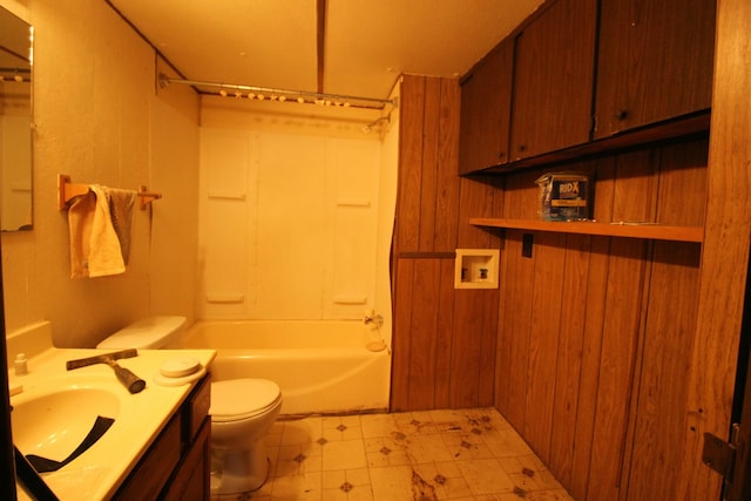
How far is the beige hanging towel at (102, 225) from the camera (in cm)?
144.0
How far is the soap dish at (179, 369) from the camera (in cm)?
108.3
